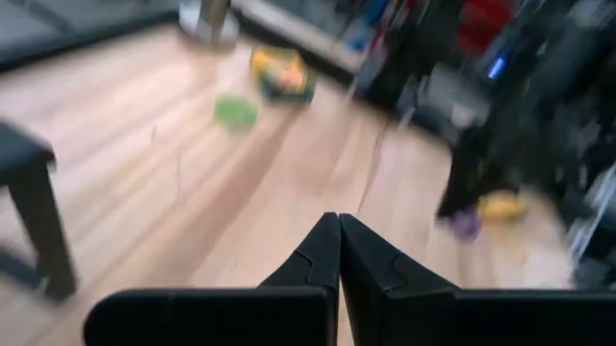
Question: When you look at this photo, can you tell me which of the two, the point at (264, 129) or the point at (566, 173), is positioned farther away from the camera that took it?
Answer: The point at (264, 129).

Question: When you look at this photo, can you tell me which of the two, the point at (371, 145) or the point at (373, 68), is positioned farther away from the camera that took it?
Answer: The point at (373, 68).

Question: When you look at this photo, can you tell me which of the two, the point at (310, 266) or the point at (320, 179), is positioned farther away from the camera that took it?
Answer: The point at (320, 179).

